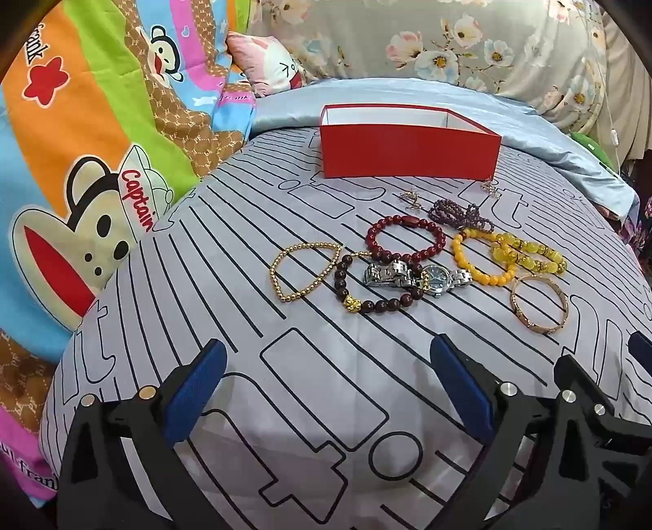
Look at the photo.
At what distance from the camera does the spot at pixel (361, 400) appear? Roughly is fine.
about 4 inches
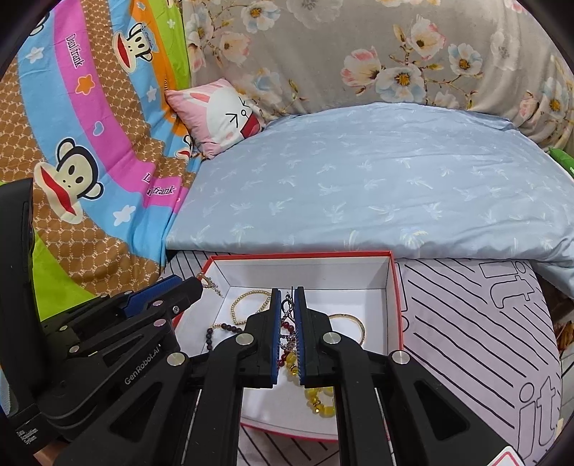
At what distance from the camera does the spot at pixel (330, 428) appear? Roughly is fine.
about 6 inches
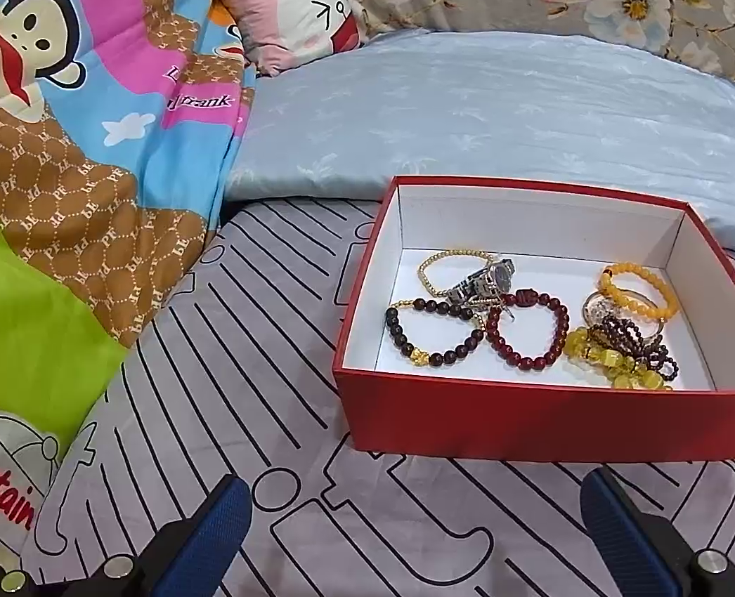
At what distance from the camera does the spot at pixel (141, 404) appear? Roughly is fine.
about 10 inches
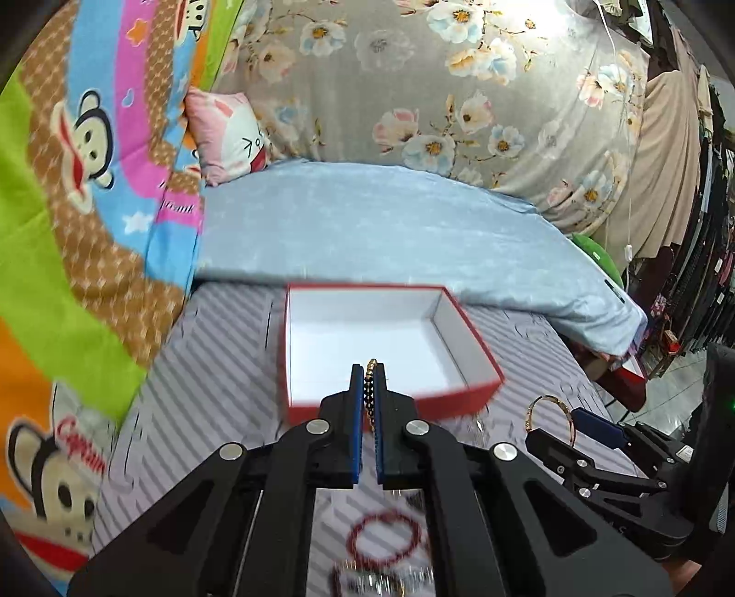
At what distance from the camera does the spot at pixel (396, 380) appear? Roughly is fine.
about 13 inches
